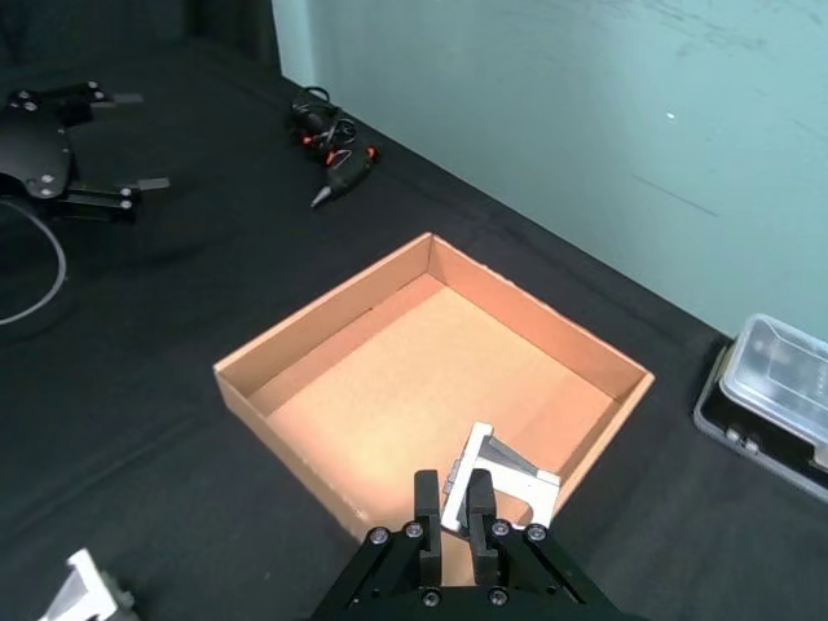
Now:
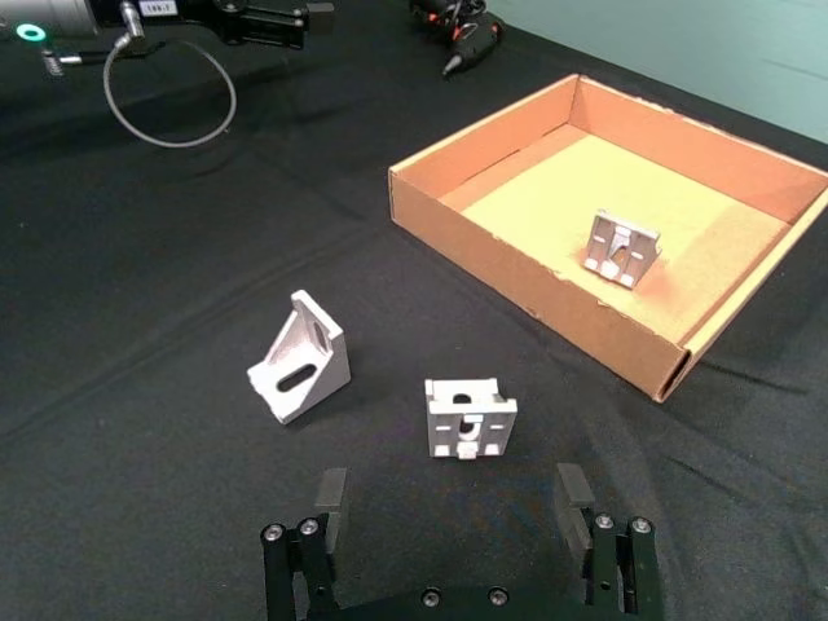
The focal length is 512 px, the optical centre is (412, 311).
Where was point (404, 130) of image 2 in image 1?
[260, 277]
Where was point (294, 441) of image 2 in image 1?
out of view
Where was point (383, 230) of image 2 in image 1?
[215, 417]
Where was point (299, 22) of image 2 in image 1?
[126, 204]
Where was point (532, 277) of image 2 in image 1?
[340, 505]
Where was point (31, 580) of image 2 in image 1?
out of view
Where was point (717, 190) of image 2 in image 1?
[556, 359]
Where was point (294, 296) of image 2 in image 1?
[71, 560]
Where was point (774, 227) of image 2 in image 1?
[601, 405]
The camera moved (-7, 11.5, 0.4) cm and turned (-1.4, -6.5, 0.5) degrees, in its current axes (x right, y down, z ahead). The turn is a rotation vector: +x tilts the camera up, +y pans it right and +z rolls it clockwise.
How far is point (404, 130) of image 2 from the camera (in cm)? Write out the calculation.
Same point in image 1: (260, 277)
Lens distortion: small
With the camera's turn undone = (260, 277) rotated by (1.4, 6.5, -0.5) degrees = (321, 267)
Shift in y = 267 - 130 = 137 px
Pixels from centre = 267 - 311 = -44 px
Depth = (focal length * move down - pixels from centre * move ahead) / shift = (512 * 11.5 - (-44) * 0.4) / 137 = (5888 - (-17.6)) / 137 = 5905.6 / 137 = 43.1 cm
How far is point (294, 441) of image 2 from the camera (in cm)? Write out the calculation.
Same point in image 1: out of view, so can't triangulate
Depth ~ 23.7 cm
